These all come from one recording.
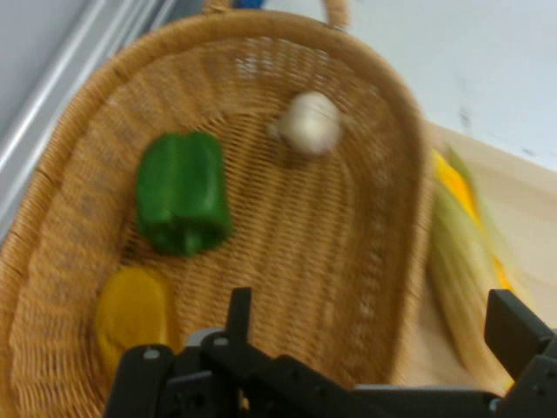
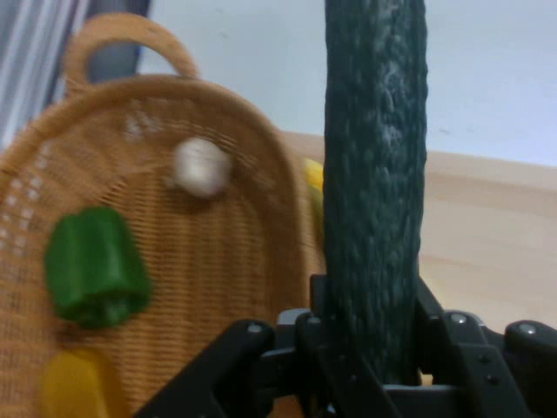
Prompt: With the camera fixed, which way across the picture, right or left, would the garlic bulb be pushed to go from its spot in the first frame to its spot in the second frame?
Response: Left.

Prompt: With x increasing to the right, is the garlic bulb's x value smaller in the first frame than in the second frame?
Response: No.

